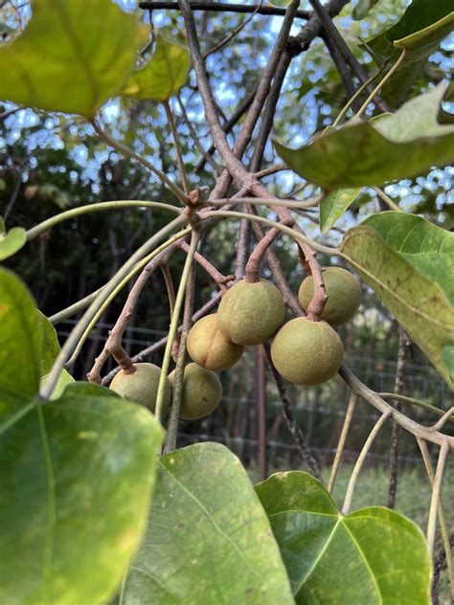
Relative to the camera, the spot at (70,457) sits at a depth of 0.45 meters.
Of the cluster of nuts located at (248,328) and the green leaf located at (207,537), the one in front from the camera's view is the green leaf.
The camera's distance to the round fruit located at (306,351) comes out to 0.61 meters.
